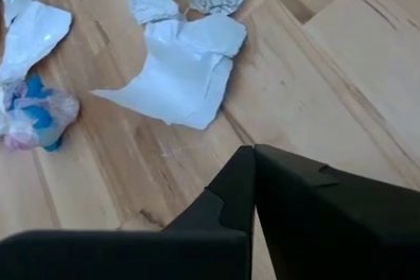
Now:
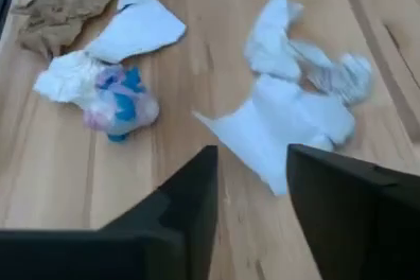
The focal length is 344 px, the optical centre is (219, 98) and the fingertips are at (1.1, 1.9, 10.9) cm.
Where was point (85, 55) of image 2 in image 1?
out of view
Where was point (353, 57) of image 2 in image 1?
out of view
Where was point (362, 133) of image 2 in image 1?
[254, 35]
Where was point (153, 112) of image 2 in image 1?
[72, 108]
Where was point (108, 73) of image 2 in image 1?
[10, 92]
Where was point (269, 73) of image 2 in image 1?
[152, 20]
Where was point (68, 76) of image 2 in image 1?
out of view
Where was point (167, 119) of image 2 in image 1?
[88, 108]
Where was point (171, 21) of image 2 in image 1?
[56, 15]
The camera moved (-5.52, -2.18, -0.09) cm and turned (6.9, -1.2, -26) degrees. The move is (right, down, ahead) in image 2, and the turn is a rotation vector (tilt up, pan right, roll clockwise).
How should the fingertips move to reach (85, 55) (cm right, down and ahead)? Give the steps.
In image 1: out of view, so can't triangulate
Depth by eye ~ 31.3 cm
Right of the camera = (x - centre x) * depth / focal length = (85 - 219) * 31.3 / 344 = -12.2 cm
Down from the camera = (y - centre y) * depth / focal length = (55 - 98) * 31.3 / 344 = -3.9 cm
Offset = (right, down, depth) - fingertips = (-12.2, -3.9, 31.3) - (1.1, 1.9, 10.9) = (-13.3, -5.8, 20.4) cm
Between the fingers? no
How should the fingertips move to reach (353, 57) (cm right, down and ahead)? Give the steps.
In image 1: out of view, so can't triangulate
Depth by eye ~ 23.4 cm
Right of the camera = (x - centre x) * depth / focal length = (353 - 219) * 23.4 / 344 = 9.1 cm
Down from the camera = (y - centre y) * depth / focal length = (57 - 98) * 23.4 / 344 = -2.8 cm
Offset = (right, down, depth) - fingertips = (9.1, -2.8, 23.4) - (1.1, 1.9, 10.9) = (8.0, -4.7, 12.5) cm
Between the fingers? no
